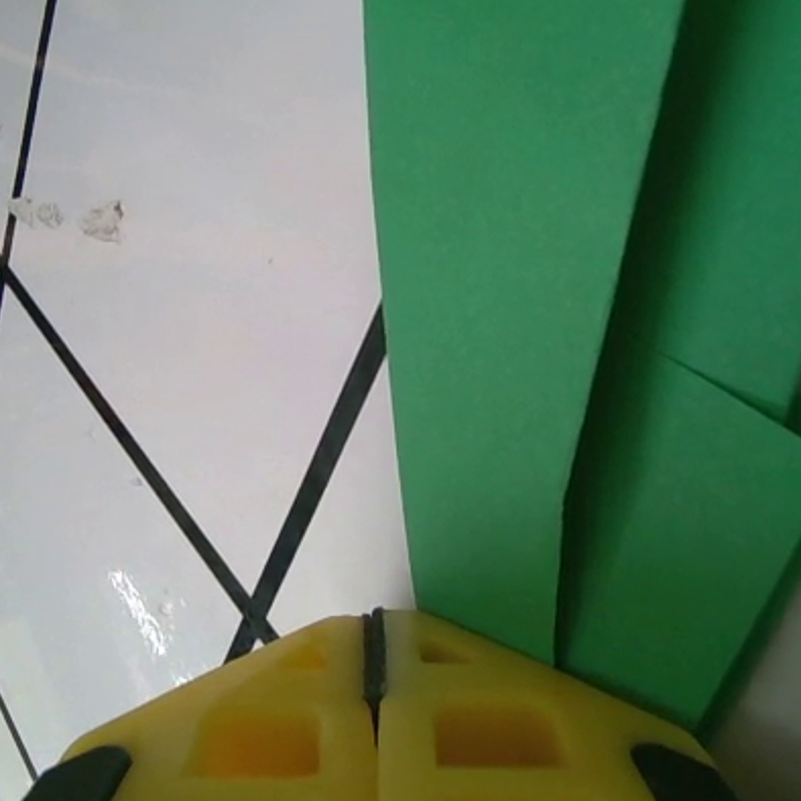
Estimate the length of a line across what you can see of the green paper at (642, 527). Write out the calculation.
Actual size ≈ 1.8 cm
Opposite edges: (572, 489), (768, 595)
Apparent size = sqrt((768 - 572)^2 + (595 - 489)^2) = 223 px
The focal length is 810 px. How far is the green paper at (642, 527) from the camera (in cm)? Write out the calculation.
Depth = focal length * actual size / apparent size = 810 * 1.8 / 223 = 6.5 cm
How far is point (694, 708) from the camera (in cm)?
6.9
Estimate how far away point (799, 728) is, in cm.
6.5
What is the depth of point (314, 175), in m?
0.101
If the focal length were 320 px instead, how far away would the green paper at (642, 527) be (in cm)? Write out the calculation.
Depth = focal length * actual size / apparent size = 320 * 1.8 / 223 = 2.6 cm
